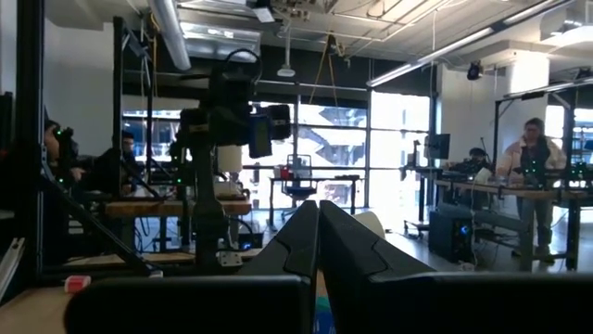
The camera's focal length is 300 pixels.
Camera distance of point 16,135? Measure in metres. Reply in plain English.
The depth is 0.61 meters.
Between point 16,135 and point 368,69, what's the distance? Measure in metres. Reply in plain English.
Estimated: 4.86 meters.
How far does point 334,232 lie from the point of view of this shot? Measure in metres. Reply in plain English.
About 0.08 meters from the camera.
